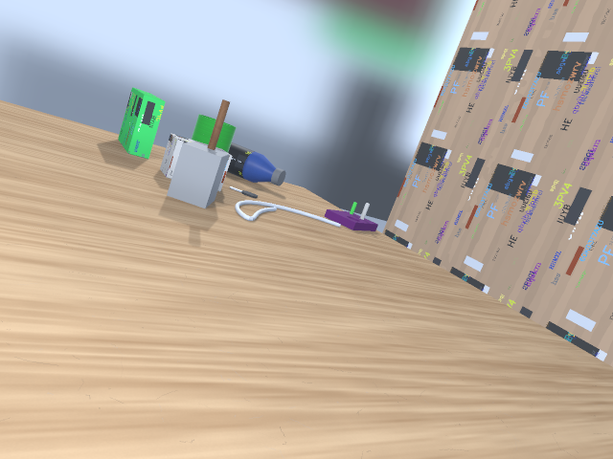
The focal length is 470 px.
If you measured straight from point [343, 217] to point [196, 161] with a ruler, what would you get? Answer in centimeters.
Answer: 30.3 centimetres
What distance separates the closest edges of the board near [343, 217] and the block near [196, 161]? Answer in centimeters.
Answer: 23.5 centimetres
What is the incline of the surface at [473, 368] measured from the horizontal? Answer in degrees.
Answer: 0 deg
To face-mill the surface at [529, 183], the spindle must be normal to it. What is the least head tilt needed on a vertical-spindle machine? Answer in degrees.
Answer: 90 deg
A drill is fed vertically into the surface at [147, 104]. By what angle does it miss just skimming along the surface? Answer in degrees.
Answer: 1 deg
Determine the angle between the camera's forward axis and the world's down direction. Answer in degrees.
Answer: 79 deg
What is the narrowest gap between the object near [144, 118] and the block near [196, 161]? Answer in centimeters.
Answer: 15.4 centimetres
